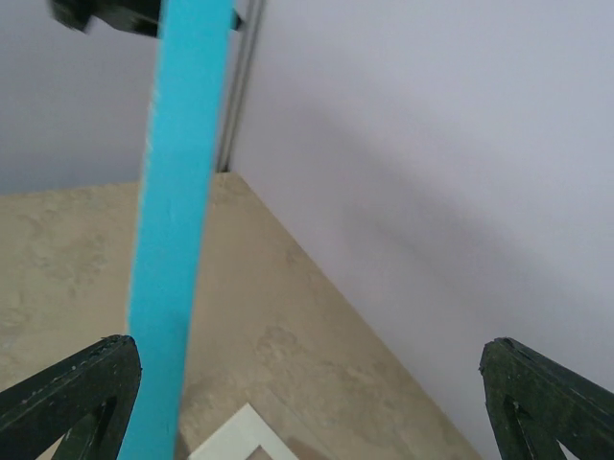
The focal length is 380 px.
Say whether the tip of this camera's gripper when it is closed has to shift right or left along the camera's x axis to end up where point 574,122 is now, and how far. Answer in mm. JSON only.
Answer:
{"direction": "right", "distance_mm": 280}

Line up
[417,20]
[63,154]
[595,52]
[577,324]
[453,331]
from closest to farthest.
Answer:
[595,52] → [577,324] → [417,20] → [453,331] → [63,154]

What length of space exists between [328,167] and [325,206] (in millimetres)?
78

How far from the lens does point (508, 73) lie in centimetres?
42.8

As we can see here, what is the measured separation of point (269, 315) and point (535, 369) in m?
0.602

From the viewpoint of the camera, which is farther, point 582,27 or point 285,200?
point 285,200

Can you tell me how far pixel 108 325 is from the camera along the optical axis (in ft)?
1.804

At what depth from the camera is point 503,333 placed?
0.501m

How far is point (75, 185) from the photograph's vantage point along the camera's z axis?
30.95 inches

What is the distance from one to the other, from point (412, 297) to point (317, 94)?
1.293 feet

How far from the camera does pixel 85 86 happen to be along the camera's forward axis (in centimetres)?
68.1

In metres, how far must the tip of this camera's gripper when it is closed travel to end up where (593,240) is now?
0.432

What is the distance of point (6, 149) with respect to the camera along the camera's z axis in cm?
66.8

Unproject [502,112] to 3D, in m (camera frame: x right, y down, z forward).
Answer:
(0.232, -0.137, 0.443)

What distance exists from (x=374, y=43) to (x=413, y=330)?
45.7cm

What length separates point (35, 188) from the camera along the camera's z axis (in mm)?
740

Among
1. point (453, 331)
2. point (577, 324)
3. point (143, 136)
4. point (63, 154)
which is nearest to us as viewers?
point (577, 324)

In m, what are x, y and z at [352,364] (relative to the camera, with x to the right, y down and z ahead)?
(0.075, 0.228, 0.624)

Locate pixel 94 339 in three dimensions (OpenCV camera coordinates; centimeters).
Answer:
(-30.1, 15.8, 52.7)

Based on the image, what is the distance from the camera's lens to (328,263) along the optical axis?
0.758 metres

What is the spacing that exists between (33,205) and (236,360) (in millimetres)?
480

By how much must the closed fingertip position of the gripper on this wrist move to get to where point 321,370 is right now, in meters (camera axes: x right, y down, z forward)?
(0.023, 0.194, 0.504)

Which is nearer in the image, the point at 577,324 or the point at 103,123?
the point at 577,324

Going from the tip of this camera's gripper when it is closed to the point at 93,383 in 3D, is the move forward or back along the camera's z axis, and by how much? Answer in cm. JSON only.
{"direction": "back", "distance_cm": 1.9}

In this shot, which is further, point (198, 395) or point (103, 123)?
point (103, 123)

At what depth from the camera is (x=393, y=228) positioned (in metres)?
0.610

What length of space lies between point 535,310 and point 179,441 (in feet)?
1.542
